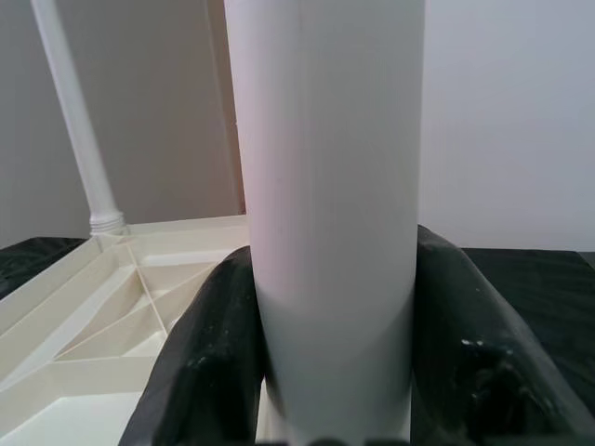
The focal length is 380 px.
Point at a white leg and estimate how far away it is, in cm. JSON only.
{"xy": [327, 72], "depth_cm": 5.6}
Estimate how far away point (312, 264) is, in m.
0.061
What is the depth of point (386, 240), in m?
0.062
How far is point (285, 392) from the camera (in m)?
0.074
